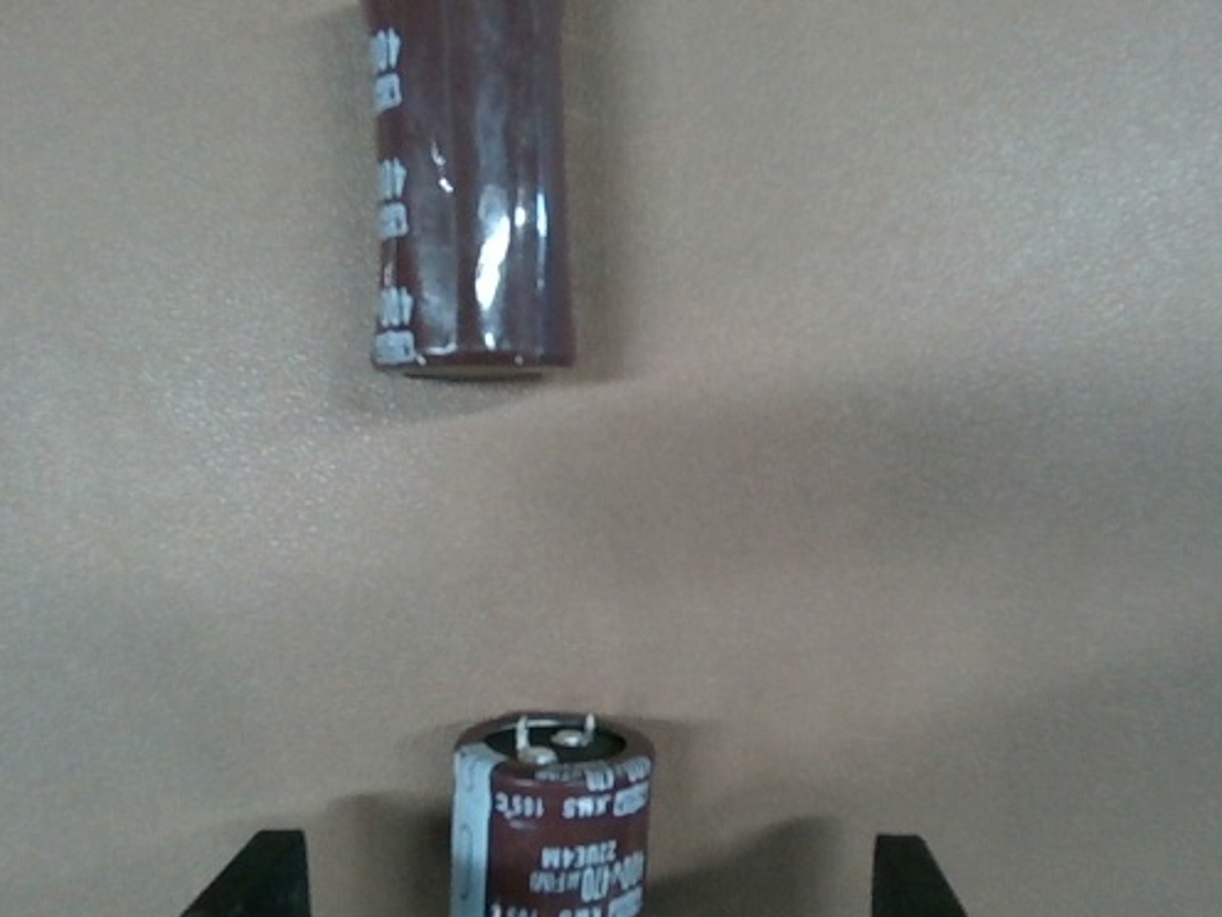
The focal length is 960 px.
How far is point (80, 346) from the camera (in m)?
0.153
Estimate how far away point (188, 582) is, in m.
0.156
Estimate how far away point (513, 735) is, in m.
0.148
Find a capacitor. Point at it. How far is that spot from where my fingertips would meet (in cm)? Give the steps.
Where the fingertips would meet: pixel (590, 886), depth ≈ 16.4 cm
Capacitor: pixel (553, 785), depth ≈ 13.2 cm
Forward = object depth - fingertip depth = 13.2 - 16.4 = -3.2 cm
Right of the fingertips ≈ -0.3 cm
Down from the fingertips ≈ -2.6 cm
Distance = √(forward² + right² + down²) = √((-3.2)² + (-0.3)² + (-2.6)²) = 4.1 cm
